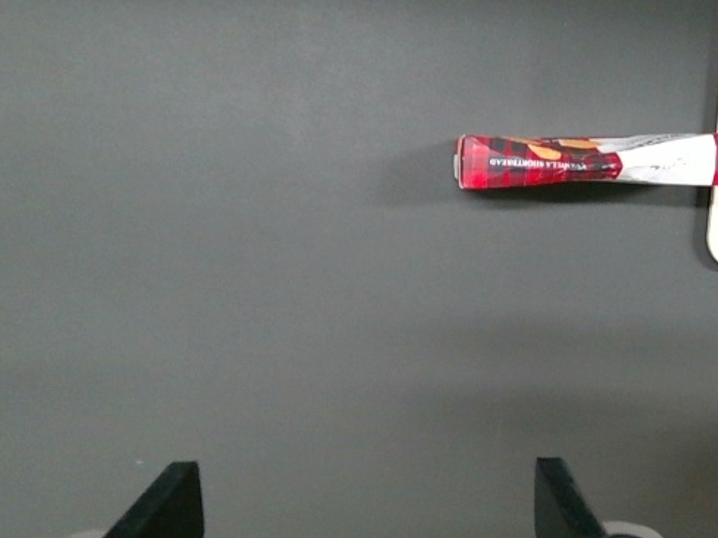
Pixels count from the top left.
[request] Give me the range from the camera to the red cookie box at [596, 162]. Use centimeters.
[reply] 41.0
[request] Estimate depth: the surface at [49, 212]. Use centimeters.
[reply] 58.3
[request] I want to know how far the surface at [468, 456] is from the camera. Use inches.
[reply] 22.4
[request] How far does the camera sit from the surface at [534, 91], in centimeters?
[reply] 51.3
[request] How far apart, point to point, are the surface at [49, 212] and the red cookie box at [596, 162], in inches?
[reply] 20.0
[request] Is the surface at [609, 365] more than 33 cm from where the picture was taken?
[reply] Yep
